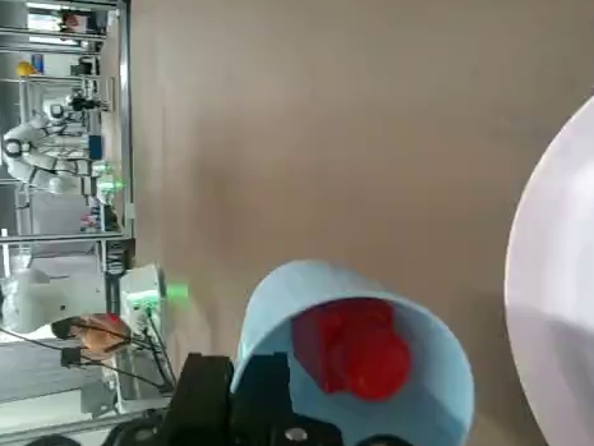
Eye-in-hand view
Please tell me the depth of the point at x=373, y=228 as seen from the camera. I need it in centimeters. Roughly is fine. 35
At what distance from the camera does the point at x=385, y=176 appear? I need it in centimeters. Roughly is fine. 34
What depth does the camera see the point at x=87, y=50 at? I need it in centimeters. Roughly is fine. 417
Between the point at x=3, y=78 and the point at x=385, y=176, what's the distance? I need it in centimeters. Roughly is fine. 558
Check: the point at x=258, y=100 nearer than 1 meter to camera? Yes
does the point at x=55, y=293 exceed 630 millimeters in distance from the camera Yes
